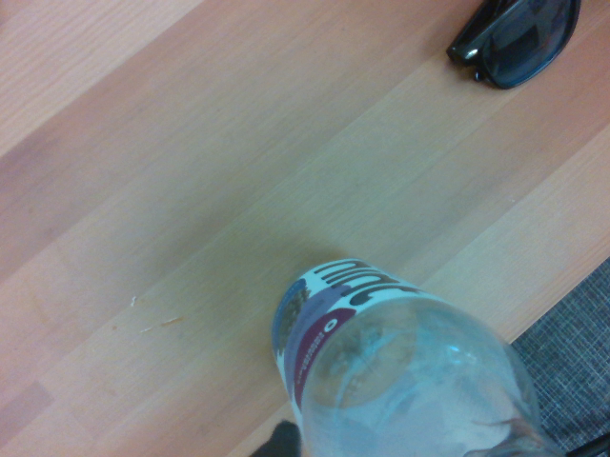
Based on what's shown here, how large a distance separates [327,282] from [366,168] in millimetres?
83

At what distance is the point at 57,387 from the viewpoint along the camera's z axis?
0.286 metres

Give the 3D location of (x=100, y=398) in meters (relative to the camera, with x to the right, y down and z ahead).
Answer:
(-0.102, 0.088, 0.290)

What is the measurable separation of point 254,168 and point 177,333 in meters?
0.093

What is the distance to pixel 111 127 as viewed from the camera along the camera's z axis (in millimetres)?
281

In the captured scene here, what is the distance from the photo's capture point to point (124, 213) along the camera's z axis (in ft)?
0.936

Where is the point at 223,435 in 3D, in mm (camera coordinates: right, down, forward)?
(-43, 112, 305)

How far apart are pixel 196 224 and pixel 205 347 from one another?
0.211 ft

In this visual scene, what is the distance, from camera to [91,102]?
0.911ft

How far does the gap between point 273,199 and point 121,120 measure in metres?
0.083

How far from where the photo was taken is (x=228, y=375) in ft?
0.994

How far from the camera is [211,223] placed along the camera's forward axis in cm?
29.5

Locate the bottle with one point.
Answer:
(399, 371)

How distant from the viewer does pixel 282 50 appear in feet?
0.966

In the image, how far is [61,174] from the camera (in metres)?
0.278
